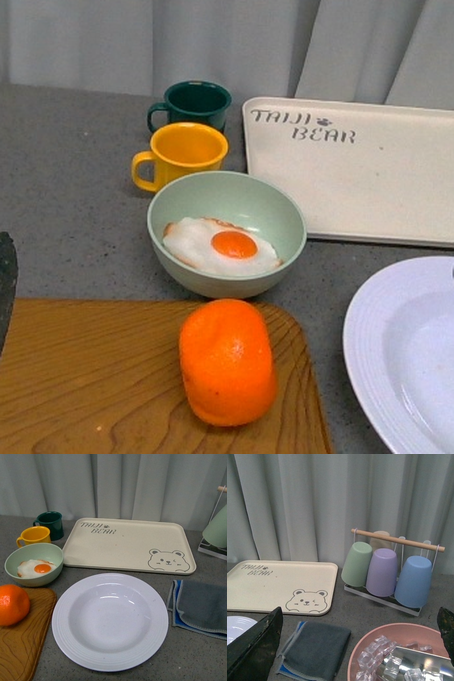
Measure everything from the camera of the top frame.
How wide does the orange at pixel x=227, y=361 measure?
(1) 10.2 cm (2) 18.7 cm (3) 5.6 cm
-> (3)
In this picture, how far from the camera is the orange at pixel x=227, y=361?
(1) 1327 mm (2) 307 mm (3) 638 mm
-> (2)
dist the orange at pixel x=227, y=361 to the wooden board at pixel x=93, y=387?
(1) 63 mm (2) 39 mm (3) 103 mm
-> (3)
